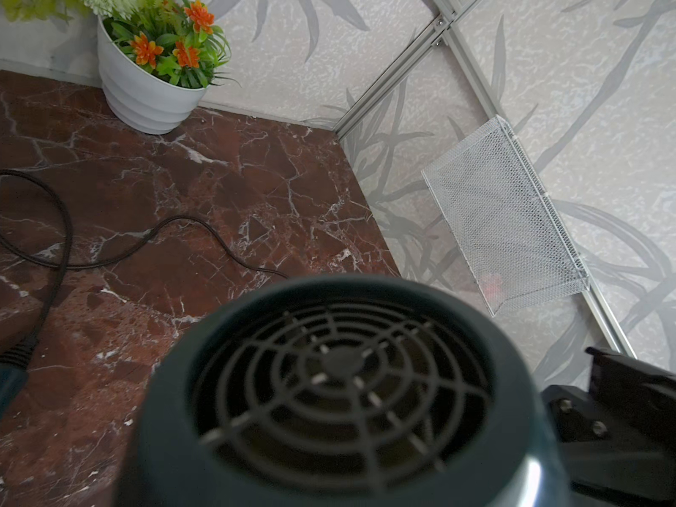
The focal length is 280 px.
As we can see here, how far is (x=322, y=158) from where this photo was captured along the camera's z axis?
0.73m

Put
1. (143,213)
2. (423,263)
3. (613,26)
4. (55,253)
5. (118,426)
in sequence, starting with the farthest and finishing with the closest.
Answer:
(423,263) > (613,26) > (143,213) > (55,253) > (118,426)

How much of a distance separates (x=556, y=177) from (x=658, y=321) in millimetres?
318

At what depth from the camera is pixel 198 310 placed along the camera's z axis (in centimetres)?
40.0

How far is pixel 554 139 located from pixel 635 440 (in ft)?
1.99

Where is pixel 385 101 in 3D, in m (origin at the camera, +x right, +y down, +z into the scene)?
(0.134, -0.392, 0.775)

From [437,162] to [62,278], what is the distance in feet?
2.11

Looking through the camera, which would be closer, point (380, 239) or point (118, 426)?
point (118, 426)

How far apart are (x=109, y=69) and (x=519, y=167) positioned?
695 millimetres

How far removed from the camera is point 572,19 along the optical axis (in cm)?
51.3

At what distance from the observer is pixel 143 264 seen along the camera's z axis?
37.8 cm

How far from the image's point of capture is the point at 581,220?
56.0 cm

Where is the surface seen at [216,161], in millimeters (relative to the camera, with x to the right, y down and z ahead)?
(-213, -153, 515)

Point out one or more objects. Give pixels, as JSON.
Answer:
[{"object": "black cord", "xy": [66, 237]}]

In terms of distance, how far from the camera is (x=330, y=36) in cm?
56.8

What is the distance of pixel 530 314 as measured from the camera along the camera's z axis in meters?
0.64

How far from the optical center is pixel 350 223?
0.71m

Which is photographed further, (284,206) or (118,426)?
(284,206)
